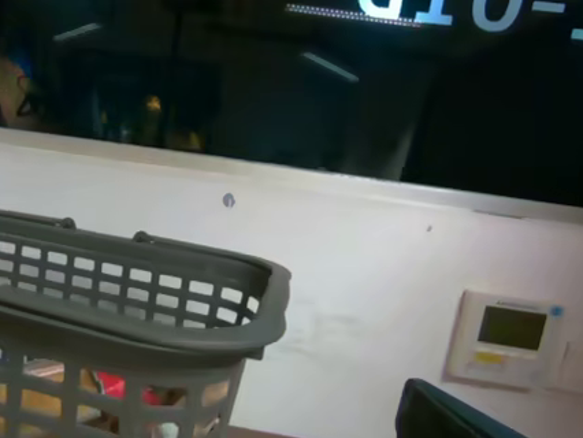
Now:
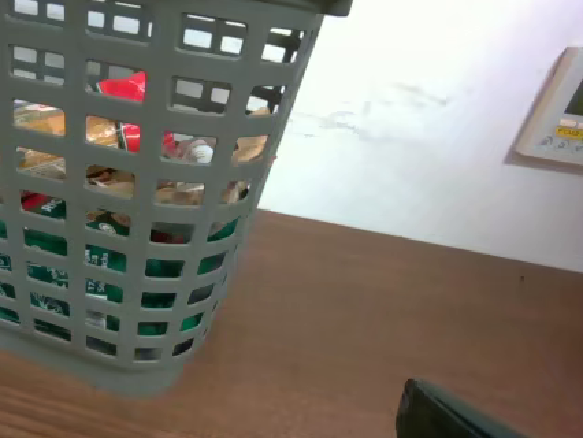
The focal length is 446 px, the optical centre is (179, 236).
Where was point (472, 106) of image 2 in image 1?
[402, 334]
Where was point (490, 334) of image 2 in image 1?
out of view
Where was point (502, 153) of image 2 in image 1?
[438, 374]
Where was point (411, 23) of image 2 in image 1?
[340, 271]
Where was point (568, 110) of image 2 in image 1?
[480, 339]
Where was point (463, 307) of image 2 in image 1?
out of view
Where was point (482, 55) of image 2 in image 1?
[401, 295]
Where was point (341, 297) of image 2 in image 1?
out of view
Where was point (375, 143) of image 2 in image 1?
[326, 364]
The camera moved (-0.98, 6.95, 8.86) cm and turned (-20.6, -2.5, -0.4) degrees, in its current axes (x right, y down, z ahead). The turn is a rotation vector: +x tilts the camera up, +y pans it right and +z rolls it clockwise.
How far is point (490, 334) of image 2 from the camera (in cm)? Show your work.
Match in image 1: out of view, so can't triangulate
Depth by eye ≈ 43.6 cm
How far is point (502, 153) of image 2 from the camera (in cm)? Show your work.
Match in image 1: (438, 374)
Lens distortion: small
Corrected for the turn = (438, 374) rotated by (20.6, 2.5, 0.4) degrees = (452, 213)
Disparity in y = 213 - 153 = 60 px
Pixels from centre = 213 - 236 = -23 px
Depth = (focal length * move down - pixels from centre * move ahead) / disparity = (446 * 6.95 - (-23) * 8.86) / 60 = (3099.7 - (-203.78)) / 60 = 3303.48 / 60 = 55.1 cm
